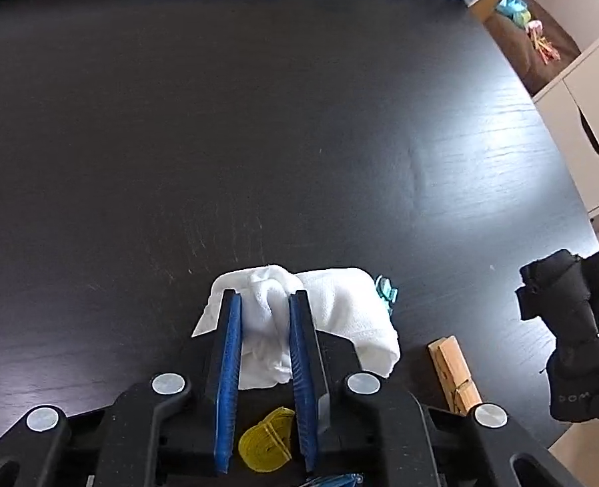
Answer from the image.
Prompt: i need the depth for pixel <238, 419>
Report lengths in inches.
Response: around 6.4 inches

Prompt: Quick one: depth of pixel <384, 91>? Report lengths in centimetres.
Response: around 25.6 centimetres

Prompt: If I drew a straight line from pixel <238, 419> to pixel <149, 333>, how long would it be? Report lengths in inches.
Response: around 2.1 inches

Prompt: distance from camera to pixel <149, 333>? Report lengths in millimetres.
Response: around 162 millimetres

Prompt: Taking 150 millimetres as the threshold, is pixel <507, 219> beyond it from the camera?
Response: yes

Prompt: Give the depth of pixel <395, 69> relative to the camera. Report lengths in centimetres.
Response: around 26.8 centimetres

